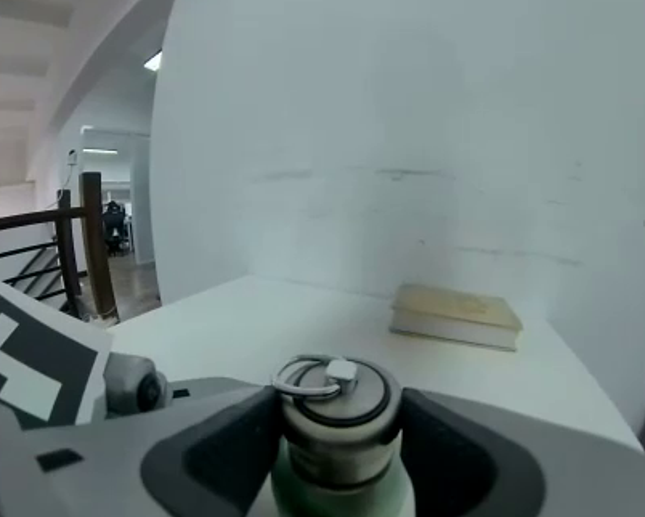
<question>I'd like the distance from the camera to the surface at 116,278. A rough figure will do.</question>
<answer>331 cm</answer>
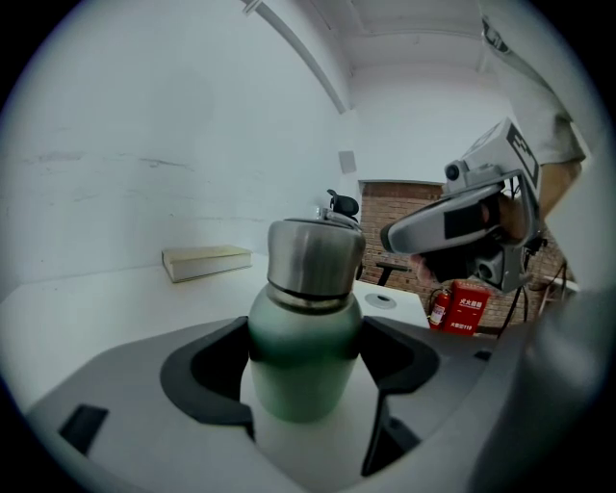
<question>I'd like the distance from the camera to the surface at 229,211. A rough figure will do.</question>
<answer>49 cm</answer>
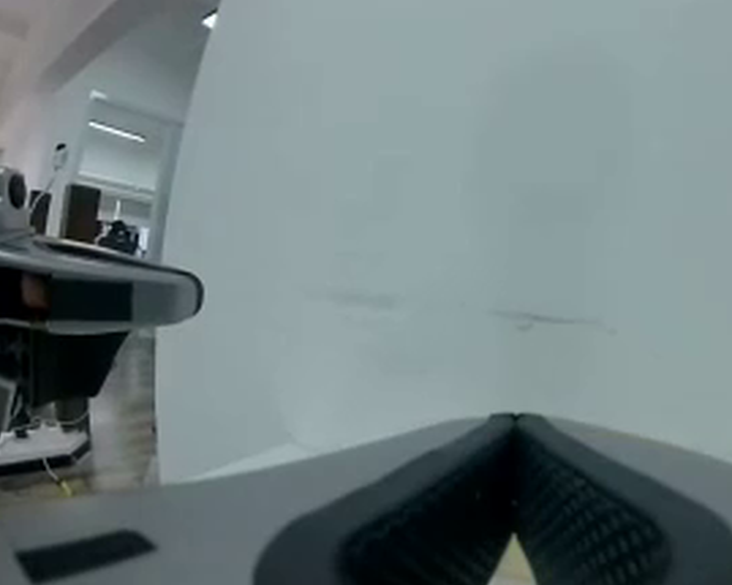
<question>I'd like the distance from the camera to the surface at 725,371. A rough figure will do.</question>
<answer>36 cm</answer>
